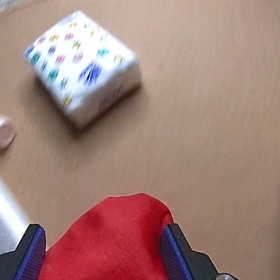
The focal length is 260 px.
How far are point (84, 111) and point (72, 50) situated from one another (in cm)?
4.3

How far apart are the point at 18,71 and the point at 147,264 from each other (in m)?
0.185

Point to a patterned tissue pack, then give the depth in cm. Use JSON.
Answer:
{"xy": [84, 65], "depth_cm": 15.3}

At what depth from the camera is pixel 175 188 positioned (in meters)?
0.148

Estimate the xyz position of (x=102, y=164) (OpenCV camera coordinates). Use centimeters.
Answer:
(-2.3, 1.5, 16.0)

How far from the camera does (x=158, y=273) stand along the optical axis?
0.331ft

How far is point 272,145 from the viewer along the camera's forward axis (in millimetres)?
146

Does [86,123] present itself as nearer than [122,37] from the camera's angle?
Yes

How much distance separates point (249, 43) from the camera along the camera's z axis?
0.172 m

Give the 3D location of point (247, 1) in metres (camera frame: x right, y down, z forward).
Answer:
(0.095, -0.118, 0.186)

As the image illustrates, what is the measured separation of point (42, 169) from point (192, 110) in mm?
106

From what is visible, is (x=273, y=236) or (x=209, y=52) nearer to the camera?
(x=273, y=236)

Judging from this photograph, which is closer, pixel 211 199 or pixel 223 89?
pixel 211 199

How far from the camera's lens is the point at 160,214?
12.2cm

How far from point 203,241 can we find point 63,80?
0.412ft

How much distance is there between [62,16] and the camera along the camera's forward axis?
0.214 metres

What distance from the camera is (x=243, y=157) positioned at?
147 mm

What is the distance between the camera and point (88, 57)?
155mm
